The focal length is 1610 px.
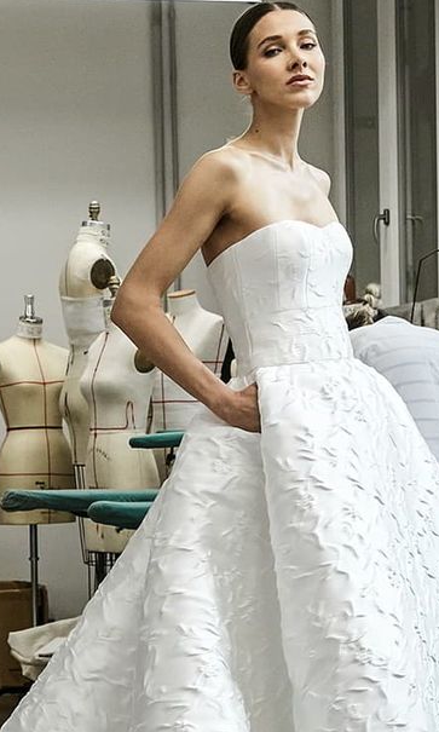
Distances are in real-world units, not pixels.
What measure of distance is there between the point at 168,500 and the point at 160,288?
0.38 m

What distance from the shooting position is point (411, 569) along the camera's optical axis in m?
2.79

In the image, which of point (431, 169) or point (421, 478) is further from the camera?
point (431, 169)

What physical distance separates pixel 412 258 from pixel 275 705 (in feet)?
16.0

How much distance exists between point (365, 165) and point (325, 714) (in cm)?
573

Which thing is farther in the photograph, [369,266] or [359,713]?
[369,266]

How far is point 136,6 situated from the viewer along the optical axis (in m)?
8.41

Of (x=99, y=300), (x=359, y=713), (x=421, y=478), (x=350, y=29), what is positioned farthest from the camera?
(x=350, y=29)

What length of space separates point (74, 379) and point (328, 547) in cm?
416

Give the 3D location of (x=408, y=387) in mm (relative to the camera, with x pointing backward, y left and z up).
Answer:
(-3703, -429, -51)

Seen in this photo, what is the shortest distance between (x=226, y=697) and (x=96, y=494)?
242 cm

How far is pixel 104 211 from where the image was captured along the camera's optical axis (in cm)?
832

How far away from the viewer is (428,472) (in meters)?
2.97

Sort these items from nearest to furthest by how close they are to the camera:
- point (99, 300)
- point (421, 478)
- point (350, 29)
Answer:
point (421, 478) → point (99, 300) → point (350, 29)

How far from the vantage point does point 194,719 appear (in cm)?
243

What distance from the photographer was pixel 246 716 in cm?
253

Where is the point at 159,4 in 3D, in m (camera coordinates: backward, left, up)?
(-8.41, 0.31, 1.84)

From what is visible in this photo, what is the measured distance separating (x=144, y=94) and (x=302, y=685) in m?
6.19

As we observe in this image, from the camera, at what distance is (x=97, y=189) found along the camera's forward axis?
8.32 meters

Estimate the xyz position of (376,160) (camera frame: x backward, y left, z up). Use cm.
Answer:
(-785, -75, 98)

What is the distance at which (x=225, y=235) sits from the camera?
9.68 ft

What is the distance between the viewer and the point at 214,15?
27.9ft

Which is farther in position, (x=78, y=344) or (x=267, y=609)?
(x=78, y=344)
